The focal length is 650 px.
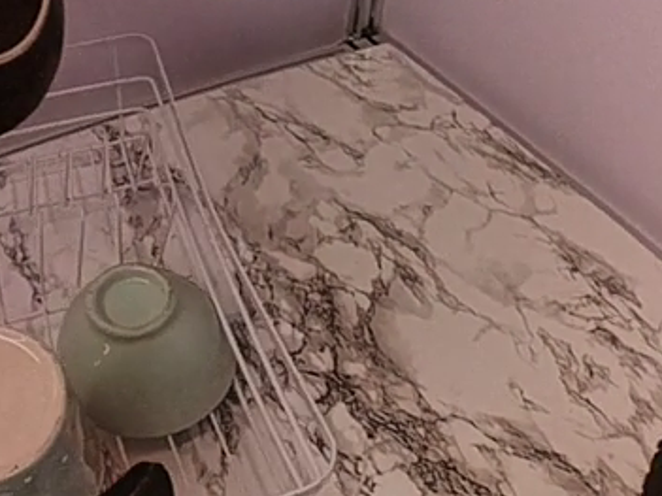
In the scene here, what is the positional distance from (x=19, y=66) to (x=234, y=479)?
10.56 inches

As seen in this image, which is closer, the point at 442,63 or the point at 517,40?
the point at 517,40

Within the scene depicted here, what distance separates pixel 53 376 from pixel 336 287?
0.914 feet

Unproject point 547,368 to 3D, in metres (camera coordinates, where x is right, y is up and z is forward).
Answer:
(0.157, -0.091, 0.455)

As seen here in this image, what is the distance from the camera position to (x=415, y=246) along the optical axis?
0.53m

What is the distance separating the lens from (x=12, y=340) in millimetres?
253

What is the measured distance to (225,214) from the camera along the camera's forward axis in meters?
0.54

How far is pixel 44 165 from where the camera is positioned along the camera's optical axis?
1.846 ft

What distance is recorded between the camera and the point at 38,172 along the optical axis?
55.5cm

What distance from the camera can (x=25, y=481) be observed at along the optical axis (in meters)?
0.22

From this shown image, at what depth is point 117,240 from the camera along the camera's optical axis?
20.11 inches

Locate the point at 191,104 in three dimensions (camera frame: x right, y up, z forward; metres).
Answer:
(-0.143, 0.142, 0.639)

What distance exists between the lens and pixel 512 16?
61.3cm

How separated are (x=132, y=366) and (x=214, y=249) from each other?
0.17 metres

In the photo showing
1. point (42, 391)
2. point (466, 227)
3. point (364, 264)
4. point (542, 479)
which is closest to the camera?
point (42, 391)

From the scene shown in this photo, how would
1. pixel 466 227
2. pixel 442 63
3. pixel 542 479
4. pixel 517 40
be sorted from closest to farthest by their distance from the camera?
1. pixel 542 479
2. pixel 466 227
3. pixel 517 40
4. pixel 442 63

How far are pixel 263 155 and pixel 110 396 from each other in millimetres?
300

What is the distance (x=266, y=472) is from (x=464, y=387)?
0.489 feet

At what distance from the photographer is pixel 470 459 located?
405 millimetres

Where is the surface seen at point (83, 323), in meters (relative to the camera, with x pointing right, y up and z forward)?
(-0.144, -0.046, 0.361)

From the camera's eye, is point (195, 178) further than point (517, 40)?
No

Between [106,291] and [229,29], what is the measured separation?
1.432 ft

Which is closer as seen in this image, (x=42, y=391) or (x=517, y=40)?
(x=42, y=391)
